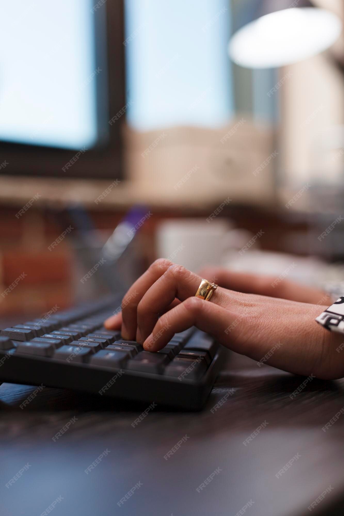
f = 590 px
Prompt: What would a ruler say the lamp shade seen at (284, 37) is, lengthwise? [inches]
Response: 5.5 inches

Prompt: Give an estimate of the overall length of the keyboard key seen at (185, 369). [inches]
Response: 0.8 inches

Prompt: How far off is the keyboard key seen at (185, 369) from whoever took this picture? [inches]
Response: 10.7 inches

